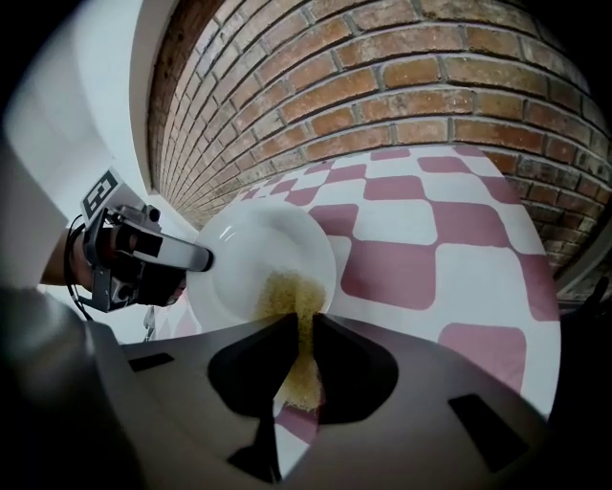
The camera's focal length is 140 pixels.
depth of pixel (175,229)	2.060 metres
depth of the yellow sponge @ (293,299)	0.115 metres
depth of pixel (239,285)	0.138 metres
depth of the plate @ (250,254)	0.143 metres
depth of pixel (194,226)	2.061 metres
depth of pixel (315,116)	0.271 metres
